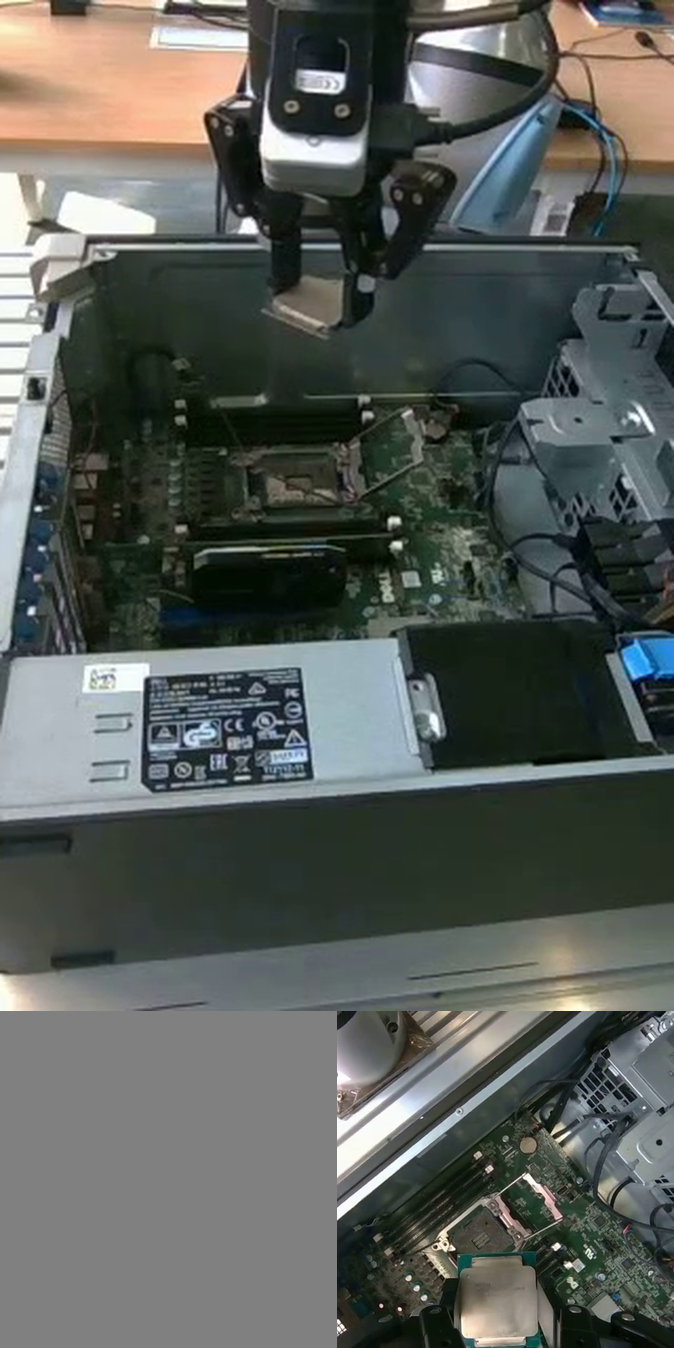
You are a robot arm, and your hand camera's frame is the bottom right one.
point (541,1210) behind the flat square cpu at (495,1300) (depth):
18 centimetres
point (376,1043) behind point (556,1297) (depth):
17 centimetres
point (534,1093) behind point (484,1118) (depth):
6 centimetres
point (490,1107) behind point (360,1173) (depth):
7 centimetres
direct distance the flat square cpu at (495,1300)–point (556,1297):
4 centimetres
